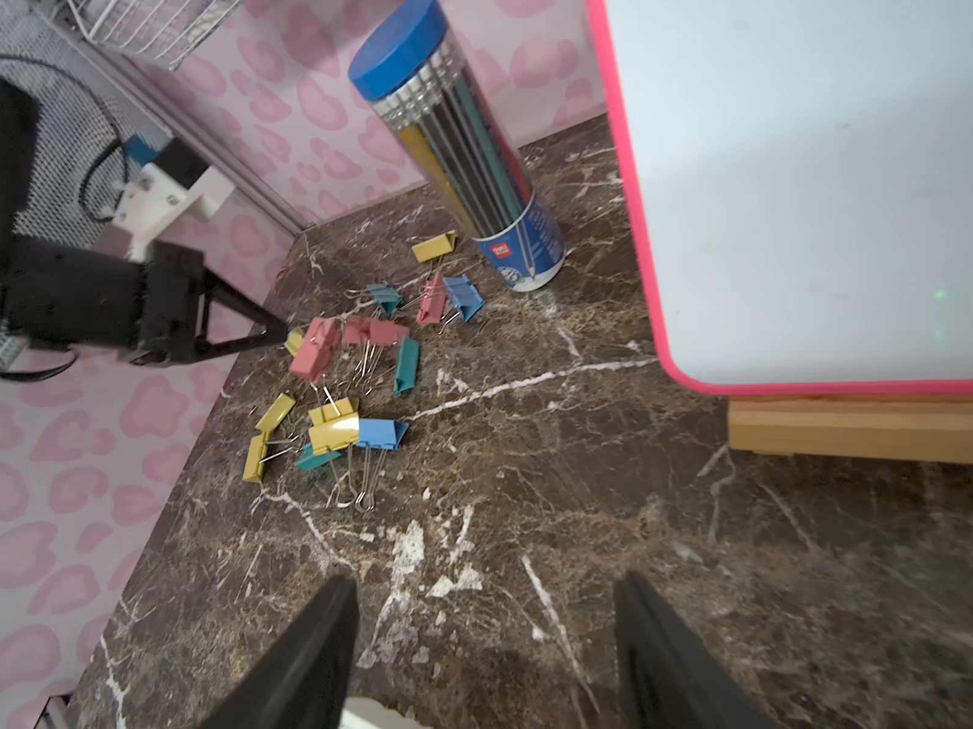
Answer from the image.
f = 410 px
From where the picture was taken, the blue lid seen at x=404, y=41 is about 8.8 in away.
The horizontal offset in the image from the tool tip to the wooden easel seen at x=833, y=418 is 5.7 in to the right.
The gap between the jaw tips and the blue binder clip seen at x=460, y=290 is about 13.2 in.
The wooden easel lies at roughly 6.7 in from the camera.
In the gripper's camera frame, the direction toward the blue lid seen at x=404, y=41 is up.
Horizontally, the blue lid seen at x=404, y=41 is offset from the gripper to the left.
